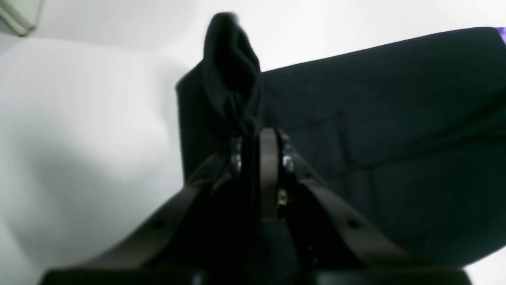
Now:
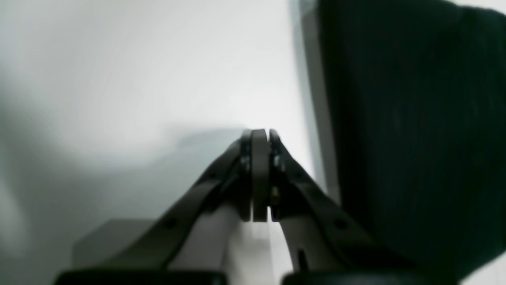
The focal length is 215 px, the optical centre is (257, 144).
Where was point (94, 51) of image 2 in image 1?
[168, 127]
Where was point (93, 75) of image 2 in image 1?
[169, 142]
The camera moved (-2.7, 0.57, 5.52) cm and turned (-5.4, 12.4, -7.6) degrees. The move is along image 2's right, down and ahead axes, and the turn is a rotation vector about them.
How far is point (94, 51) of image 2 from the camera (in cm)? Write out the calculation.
Match in image 1: (168, 127)
Lens distortion: small
Corrected for the turn = (168, 127) rotated by (5.4, -12.4, 7.6) degrees = (110, 86)
Disparity in y = 86 - 51 = 35 px
Pixels from centre = 86 - 144 = -58 px
Depth = (focal length × move down - pixels from centre × move ahead) / disparity = (215 × 0.57 - (-58) × 5.52) / 35 = (122.55 - (-320.16)) / 35 = 442.71 / 35 = 12.6 cm
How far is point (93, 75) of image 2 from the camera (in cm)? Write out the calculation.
Match in image 1: (169, 142)
Lens distortion: small
Corrected for the turn = (169, 142) rotated by (5.4, -12.4, 7.6) degrees = (110, 104)
Disparity in y = 104 - 75 = 29 px
Pixels from centre = 104 - 144 = -40 px
Depth = (focal length × move down - pixels from centre × move ahead) / disparity = (215 × 0.57 - (-40) × 5.52) / 29 = (122.55 - (-220.8)) / 29 = 343.35 / 29 = 11.8 cm
